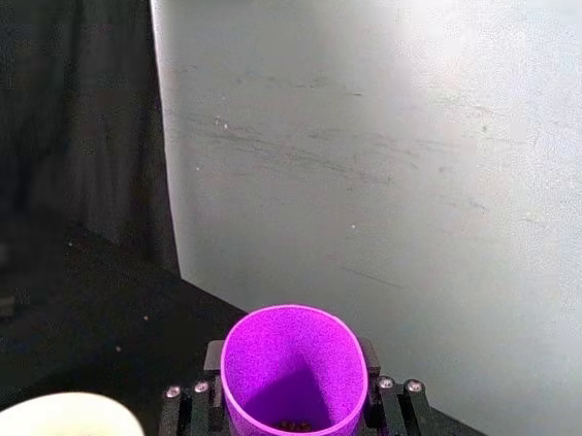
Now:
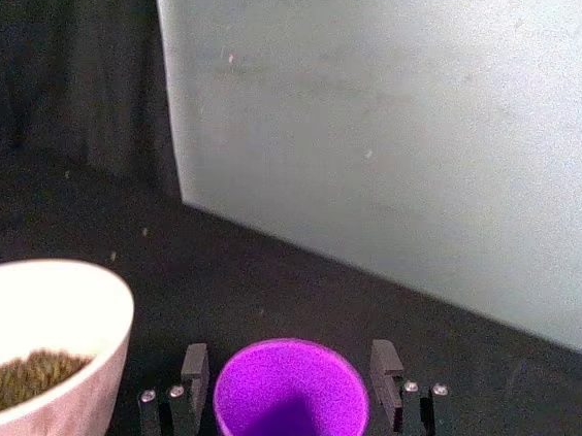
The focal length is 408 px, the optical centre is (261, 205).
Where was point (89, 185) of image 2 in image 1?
[93, 257]
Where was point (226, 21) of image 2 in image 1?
[222, 93]
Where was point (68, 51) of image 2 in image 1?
[72, 117]
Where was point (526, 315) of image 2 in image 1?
[495, 382]
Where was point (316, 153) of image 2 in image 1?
[304, 220]
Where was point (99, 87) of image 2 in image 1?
[100, 148]
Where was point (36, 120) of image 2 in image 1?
[40, 181]
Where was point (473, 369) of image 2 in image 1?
out of view
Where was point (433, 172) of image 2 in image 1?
[411, 248]
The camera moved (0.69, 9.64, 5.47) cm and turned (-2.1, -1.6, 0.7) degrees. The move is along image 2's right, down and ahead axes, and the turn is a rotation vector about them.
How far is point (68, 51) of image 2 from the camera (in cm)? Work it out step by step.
Match in image 1: (72, 117)
Lens distortion: small
Without the rotation = (72, 117) rotated by (2.1, 1.6, -0.7) degrees = (83, 105)
Disparity in y = 105 − 51 = 54 px
Pixels from centre = 105 − 205 = -100 px
Depth = (focal length × move down − pixels from centre × move ahead) / disparity = (408 × 9.64 − (-100) × 5.47) / 54 = (3933.12 − (-547)) / 54 = 4480.12 / 54 = 83.0 cm
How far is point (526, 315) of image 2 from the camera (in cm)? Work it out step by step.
Match in image 1: (495, 382)
Lens distortion: small
Without the rotation = (495, 382) rotated by (2.1, 1.6, -0.7) degrees = (509, 364)
Disparity in y = 364 − 315 = 49 px
Pixels from centre = 364 − 205 = 159 px
Depth = (focal length × move down − pixels from centre × move ahead) / disparity = (408 × 9.64 − 159 × 5.47) / 49 = (3933.12 − 869.73) / 49 = 3063.39 / 49 = 62.5 cm
